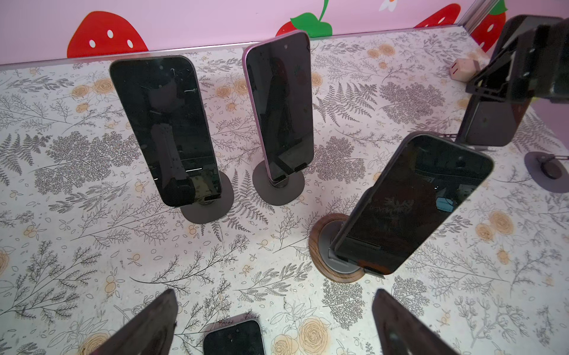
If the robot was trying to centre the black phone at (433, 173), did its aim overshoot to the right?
No
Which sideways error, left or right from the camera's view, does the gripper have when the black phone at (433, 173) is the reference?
Left
